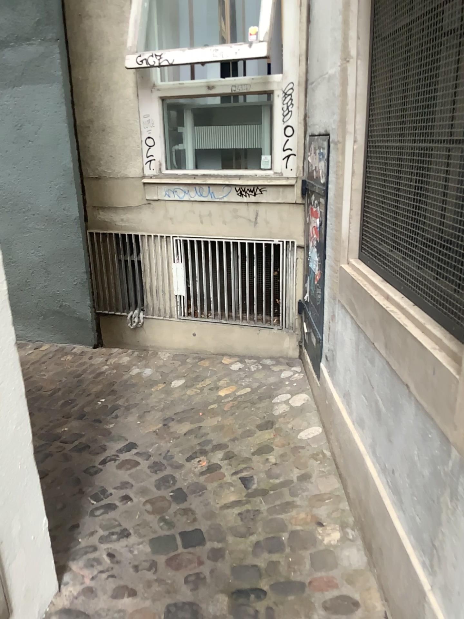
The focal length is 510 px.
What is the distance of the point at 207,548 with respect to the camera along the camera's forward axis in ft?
6.33

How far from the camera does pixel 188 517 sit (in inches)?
82.5

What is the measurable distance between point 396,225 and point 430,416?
686mm

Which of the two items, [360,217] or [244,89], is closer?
[360,217]

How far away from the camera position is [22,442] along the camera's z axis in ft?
4.97

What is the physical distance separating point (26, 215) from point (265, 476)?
271 cm

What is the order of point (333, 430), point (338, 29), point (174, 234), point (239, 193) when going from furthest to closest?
point (174, 234) → point (239, 193) → point (333, 430) → point (338, 29)

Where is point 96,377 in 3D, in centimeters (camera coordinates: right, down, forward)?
(-91, 50, 348)

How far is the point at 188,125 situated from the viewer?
3545 millimetres

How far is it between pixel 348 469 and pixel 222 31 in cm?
289

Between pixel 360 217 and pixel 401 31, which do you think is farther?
pixel 360 217

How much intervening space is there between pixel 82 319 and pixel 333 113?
248 centimetres

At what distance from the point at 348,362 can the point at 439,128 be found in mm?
1047

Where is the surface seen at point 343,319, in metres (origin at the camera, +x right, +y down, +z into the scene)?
(0.47, 0.07, 2.17)

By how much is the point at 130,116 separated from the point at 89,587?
267cm

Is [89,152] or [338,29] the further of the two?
[89,152]

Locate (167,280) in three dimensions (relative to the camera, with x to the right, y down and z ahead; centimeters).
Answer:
(-45, -16, 359)

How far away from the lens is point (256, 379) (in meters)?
3.20

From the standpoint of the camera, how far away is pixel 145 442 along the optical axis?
2652 mm

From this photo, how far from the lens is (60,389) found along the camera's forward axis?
3350mm

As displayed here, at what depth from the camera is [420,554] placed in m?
1.31

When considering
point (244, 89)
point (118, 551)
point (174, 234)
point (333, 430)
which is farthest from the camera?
point (174, 234)

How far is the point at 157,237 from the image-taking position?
353cm
